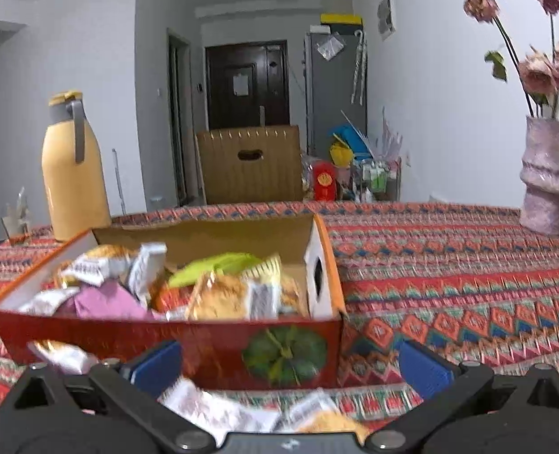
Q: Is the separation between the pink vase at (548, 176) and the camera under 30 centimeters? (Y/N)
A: N
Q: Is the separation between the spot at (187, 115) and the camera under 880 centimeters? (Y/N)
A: Y
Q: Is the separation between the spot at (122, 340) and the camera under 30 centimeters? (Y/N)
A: Y
